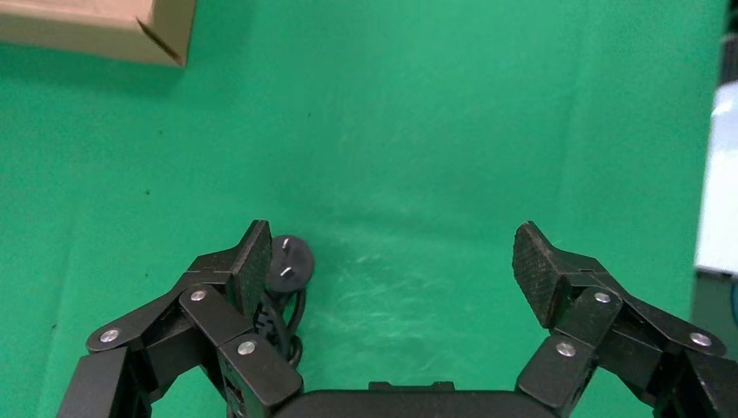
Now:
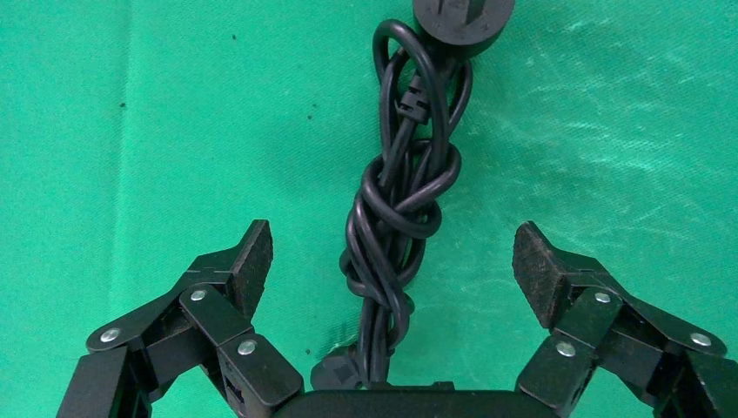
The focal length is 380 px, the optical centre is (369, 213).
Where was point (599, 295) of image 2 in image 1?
on the gripper
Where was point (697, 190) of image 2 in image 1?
[466, 352]
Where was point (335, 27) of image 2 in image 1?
hidden
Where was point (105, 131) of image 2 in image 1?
[34, 350]
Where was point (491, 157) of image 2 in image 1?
[335, 344]
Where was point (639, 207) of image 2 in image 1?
[435, 368]
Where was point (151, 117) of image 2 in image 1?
[78, 336]
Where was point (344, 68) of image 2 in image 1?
hidden
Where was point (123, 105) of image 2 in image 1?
[53, 329]
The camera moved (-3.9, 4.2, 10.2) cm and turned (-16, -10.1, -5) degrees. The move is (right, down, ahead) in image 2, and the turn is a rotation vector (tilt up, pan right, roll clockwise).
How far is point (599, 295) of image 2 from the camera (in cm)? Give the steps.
In image 1: it moves with the camera, so can't triangulate
Estimated depth ≈ 10.4 cm
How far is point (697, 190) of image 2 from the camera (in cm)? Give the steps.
In image 1: (466, 352)
Lens distortion: small
Without the rotation = (466, 352) rotated by (16, 10.1, 5) degrees = (525, 255)
Disparity in x = 525 - 697 = -172 px
Pixels from centre = 525 - 369 = 156 px
Depth = (focal length × move right - pixels from centre × move ahead) / disparity = (380 × (-3.9) - 156 × 10.2) / (-172) = (-1482 - 1591.2) / (-172) = -3073.2 / (-172) = 17.9 cm
